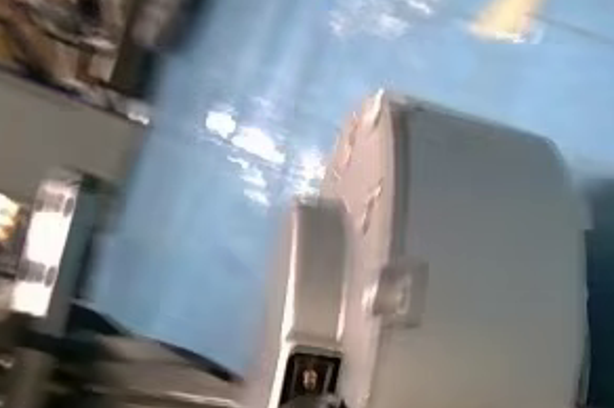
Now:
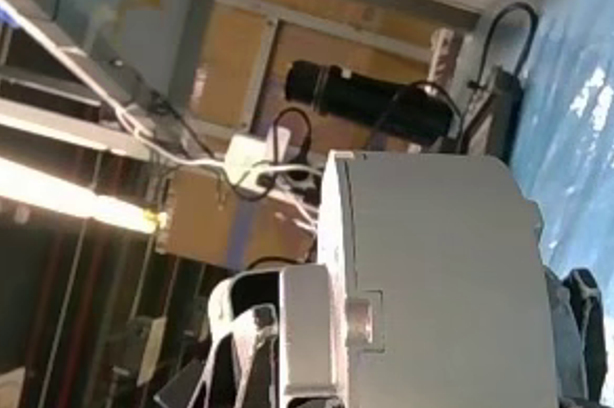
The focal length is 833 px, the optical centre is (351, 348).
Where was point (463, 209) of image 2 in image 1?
moved
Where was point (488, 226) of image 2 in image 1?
moved
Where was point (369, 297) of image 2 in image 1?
moved
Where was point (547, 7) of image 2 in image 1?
out of view
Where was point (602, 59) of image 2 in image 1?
out of view
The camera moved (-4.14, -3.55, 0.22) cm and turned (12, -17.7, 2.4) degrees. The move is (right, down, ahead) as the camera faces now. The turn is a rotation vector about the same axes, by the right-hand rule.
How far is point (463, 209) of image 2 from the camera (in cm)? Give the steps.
Same point in image 1: it moved, so can't triangulate
Estimated depth ≈ 11.1 cm
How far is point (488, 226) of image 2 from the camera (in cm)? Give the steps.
Same point in image 1: it moved, so can't triangulate
Estimated depth ≈ 10.9 cm
